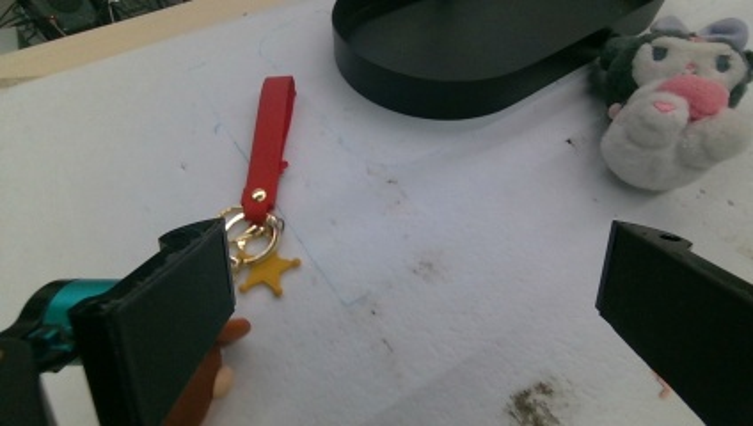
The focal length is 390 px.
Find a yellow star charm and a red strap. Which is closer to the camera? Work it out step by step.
Yellow star charm: at (265, 272), depth ≈ 18.3 cm
Red strap: at (267, 164), depth ≈ 20.9 cm
Compare the depths: 18.3 < 20.9
Closer to the camera: yellow star charm
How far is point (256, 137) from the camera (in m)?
0.219
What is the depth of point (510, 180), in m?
0.217
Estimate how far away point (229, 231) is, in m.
0.195
